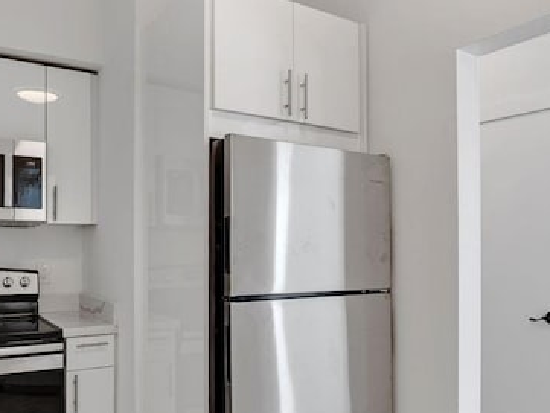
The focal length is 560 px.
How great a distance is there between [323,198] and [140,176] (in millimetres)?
923

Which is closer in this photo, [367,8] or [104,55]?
[367,8]

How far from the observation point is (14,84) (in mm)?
2898

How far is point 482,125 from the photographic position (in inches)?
131

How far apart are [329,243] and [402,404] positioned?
2.48ft

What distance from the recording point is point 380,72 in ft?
8.03

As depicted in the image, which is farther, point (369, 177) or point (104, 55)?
point (104, 55)

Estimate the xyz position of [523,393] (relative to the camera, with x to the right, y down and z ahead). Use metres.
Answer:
(1.36, 1.03, 2.99)

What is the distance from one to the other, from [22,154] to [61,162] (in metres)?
0.26

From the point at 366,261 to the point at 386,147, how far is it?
51 cm

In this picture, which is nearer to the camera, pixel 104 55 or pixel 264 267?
pixel 264 267

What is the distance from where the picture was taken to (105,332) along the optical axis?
2.67 meters

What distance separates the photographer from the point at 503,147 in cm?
322

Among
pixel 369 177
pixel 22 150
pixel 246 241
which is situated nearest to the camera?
pixel 246 241

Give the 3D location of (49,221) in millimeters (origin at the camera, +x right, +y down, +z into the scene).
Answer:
(-1159, 82, 2877)

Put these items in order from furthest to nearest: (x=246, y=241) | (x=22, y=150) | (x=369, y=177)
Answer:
(x=22, y=150) → (x=369, y=177) → (x=246, y=241)

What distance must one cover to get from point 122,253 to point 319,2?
5.11 ft

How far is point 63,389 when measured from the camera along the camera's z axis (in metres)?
2.55

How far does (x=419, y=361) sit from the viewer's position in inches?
86.1

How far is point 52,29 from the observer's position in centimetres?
290

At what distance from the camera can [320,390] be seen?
2.04m

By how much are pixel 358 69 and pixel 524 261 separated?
1461 mm

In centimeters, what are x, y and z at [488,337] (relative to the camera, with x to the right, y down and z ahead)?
(125, 77, 321)
